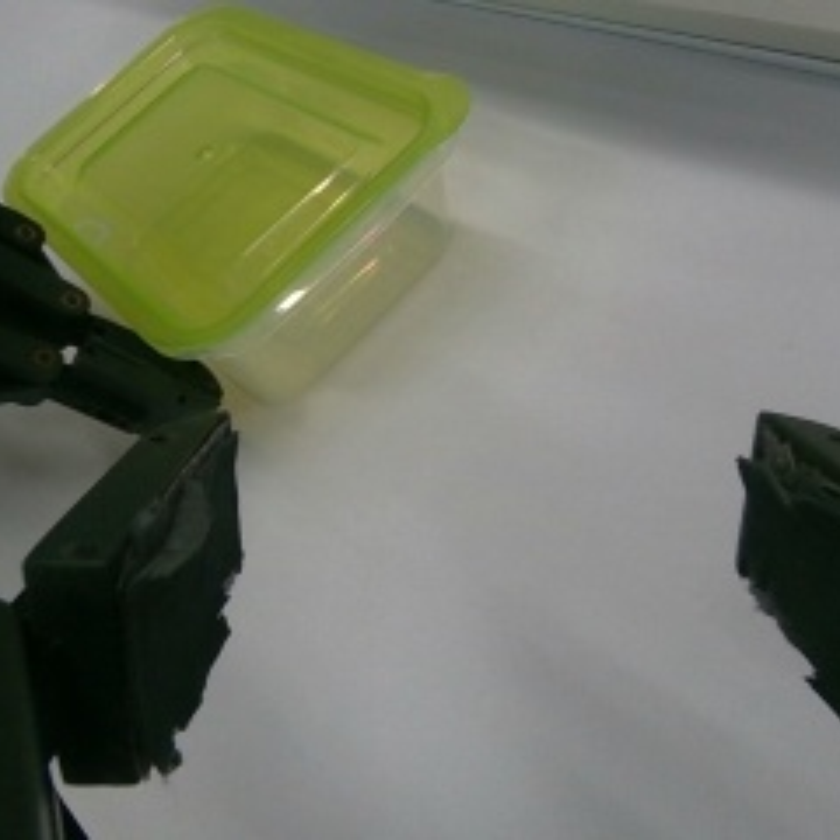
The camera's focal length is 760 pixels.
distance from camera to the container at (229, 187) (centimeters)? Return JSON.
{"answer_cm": 23.1}
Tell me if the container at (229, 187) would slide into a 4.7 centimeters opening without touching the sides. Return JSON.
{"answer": false}
